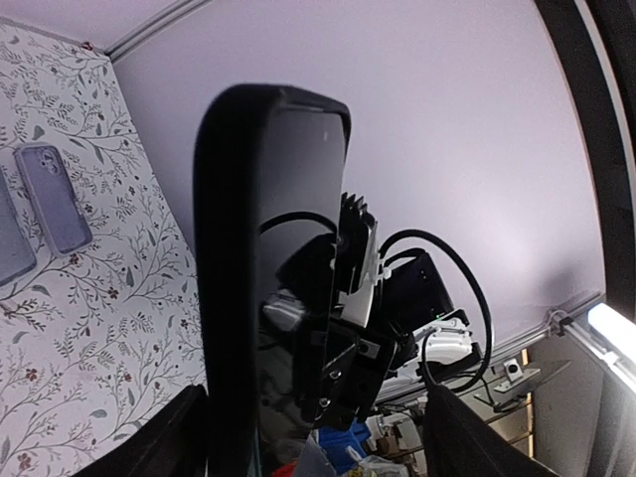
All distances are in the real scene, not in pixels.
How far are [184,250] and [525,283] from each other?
77.2cm

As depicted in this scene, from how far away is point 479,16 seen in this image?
22.20 inches

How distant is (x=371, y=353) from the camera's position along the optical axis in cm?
20.6

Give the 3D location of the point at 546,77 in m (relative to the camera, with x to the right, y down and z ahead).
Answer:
(0.524, -0.355, 0.586)

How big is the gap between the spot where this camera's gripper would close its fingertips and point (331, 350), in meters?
0.087

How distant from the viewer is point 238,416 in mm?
75

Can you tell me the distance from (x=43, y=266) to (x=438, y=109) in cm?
70.7

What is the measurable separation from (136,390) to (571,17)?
2.881 meters

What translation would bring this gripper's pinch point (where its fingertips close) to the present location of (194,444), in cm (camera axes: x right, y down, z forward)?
(-3.6, 1.1, -1.1)

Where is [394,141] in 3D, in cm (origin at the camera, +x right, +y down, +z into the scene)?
(15.7, -18.2, 64.1)

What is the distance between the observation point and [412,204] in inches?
26.36

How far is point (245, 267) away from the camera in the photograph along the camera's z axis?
66 millimetres

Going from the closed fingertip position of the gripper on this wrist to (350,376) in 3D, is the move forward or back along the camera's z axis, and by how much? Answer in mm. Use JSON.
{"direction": "forward", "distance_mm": 115}

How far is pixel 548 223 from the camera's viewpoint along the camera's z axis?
0.666 m

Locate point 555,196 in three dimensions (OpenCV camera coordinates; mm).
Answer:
(561, -88, 650)

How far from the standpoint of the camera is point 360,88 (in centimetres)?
61.9

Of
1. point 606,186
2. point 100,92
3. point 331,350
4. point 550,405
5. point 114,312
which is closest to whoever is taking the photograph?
point 331,350

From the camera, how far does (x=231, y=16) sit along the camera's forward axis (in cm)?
58.7

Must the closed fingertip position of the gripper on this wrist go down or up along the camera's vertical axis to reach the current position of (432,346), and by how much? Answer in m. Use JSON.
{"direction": "down", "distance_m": 0.085}

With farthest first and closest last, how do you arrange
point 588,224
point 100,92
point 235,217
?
point 588,224 > point 100,92 > point 235,217

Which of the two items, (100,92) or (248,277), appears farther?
(100,92)

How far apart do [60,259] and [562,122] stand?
3.175 ft

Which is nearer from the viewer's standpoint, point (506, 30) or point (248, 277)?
point (248, 277)

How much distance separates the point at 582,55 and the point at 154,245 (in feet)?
8.924

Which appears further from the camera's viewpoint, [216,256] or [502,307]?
[502,307]

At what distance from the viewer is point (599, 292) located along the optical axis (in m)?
0.695

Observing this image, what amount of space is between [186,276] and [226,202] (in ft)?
1.959
